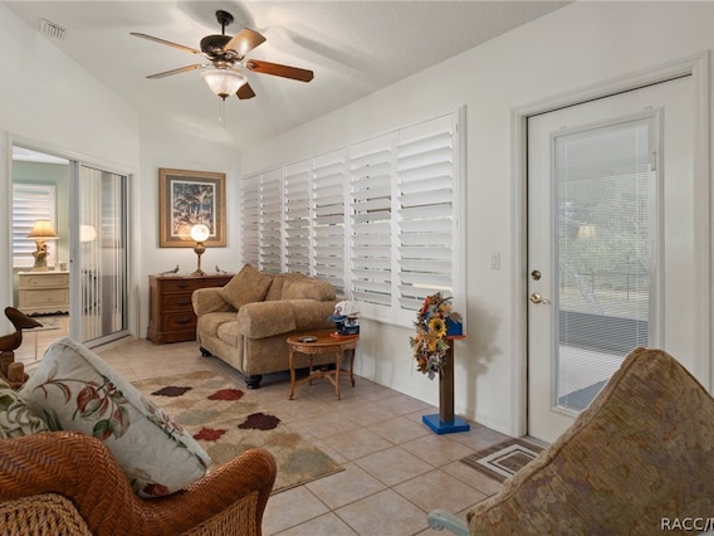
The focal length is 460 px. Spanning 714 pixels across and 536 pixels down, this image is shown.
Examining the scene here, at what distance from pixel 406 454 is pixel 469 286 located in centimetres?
121

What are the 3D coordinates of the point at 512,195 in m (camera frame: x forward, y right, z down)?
(2.90, 0.98, -0.46)

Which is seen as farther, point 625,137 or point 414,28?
point 414,28

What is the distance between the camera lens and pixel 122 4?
3008 mm

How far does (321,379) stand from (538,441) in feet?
6.56

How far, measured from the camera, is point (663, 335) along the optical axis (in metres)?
2.28

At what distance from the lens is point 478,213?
3138mm

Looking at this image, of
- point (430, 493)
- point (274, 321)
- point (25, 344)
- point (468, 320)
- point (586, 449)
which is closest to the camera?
point (586, 449)

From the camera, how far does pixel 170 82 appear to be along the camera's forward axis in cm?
433

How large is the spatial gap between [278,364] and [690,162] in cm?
320

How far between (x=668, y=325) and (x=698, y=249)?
40cm

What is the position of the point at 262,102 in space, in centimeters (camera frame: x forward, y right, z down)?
(452, -94, -163)

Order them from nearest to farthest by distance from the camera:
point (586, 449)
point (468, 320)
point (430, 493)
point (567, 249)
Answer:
point (586, 449)
point (430, 493)
point (567, 249)
point (468, 320)

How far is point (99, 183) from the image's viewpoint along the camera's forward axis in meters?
5.14

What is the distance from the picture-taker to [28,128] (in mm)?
3718

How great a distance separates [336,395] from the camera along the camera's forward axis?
374 cm

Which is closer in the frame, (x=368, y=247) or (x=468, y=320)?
(x=468, y=320)

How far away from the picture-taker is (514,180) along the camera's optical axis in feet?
9.46

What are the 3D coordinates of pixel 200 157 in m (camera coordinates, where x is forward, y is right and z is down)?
(6.40, -2.19, -1.54)

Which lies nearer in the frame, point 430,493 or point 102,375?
point 102,375

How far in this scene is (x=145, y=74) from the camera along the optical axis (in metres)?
4.29

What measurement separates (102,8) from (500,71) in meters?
2.70

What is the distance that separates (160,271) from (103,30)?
3309 millimetres
